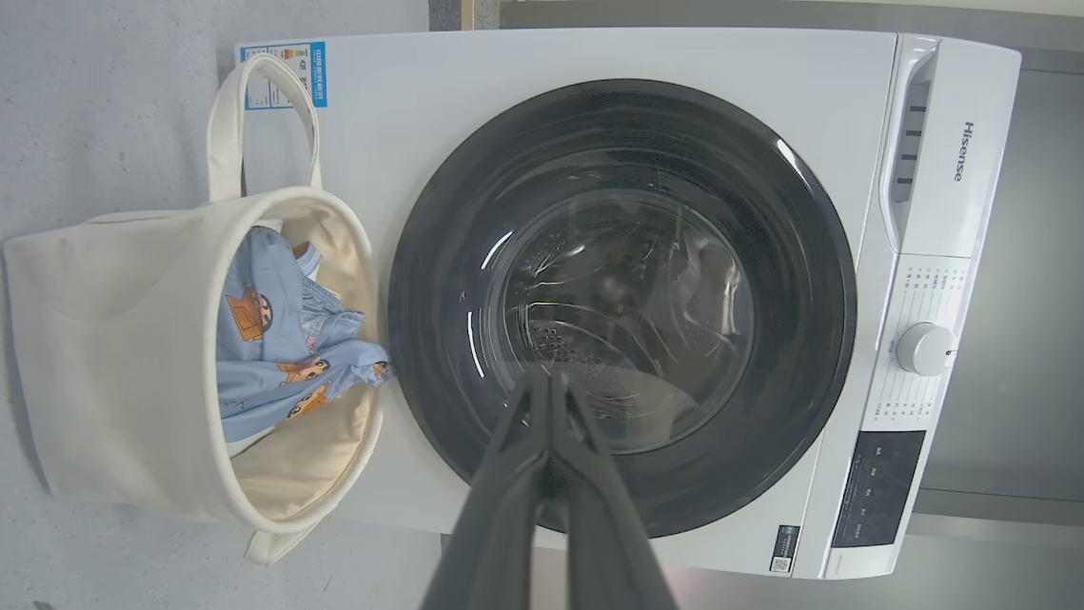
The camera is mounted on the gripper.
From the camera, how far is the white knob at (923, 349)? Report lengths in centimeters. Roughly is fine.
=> about 47 centimeters
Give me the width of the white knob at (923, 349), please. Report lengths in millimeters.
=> about 52 millimeters
